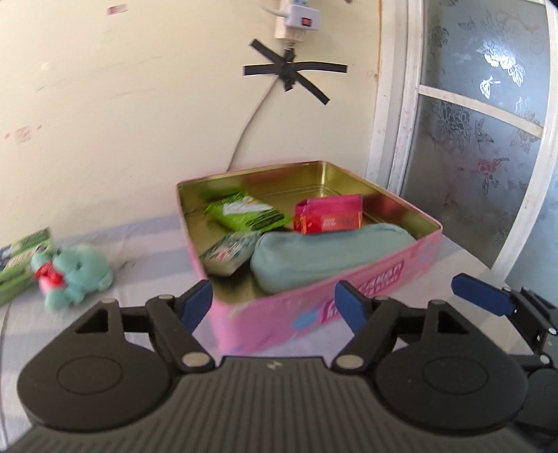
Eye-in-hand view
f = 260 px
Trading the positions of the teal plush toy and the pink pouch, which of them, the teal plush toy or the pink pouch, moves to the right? the teal plush toy
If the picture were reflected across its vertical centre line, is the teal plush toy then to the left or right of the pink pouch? right
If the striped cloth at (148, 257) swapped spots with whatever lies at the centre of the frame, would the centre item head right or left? left
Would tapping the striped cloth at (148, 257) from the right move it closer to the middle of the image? no
